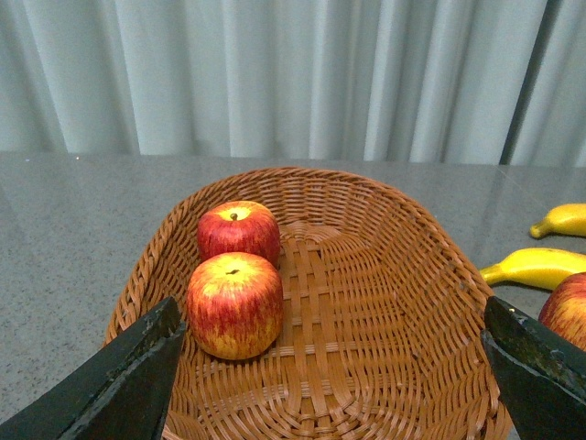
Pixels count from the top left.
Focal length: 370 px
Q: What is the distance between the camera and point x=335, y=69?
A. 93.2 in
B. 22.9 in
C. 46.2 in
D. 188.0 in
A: B
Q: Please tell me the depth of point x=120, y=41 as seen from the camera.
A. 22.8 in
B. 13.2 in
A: A
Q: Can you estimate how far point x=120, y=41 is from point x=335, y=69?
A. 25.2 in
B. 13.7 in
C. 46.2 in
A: B
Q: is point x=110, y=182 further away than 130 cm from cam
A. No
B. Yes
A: A
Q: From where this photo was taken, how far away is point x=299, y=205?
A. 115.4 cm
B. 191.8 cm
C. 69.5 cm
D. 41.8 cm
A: D
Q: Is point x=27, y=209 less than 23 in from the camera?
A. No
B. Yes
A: B
